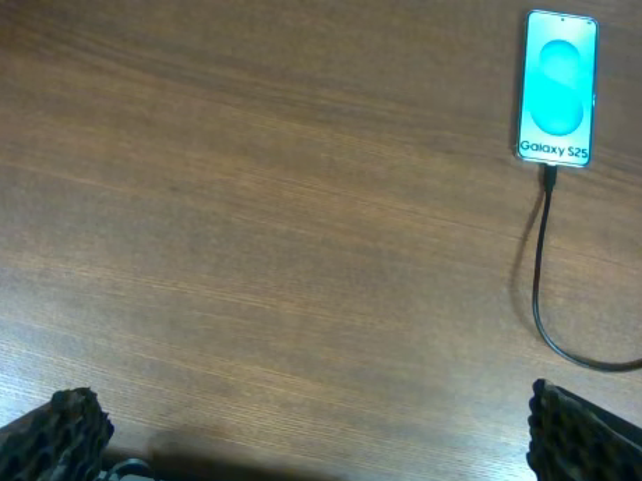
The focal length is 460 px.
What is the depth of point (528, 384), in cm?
40.2
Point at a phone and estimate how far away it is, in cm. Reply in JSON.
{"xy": [558, 98], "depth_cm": 42.1}
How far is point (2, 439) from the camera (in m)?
0.070
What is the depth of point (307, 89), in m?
0.409
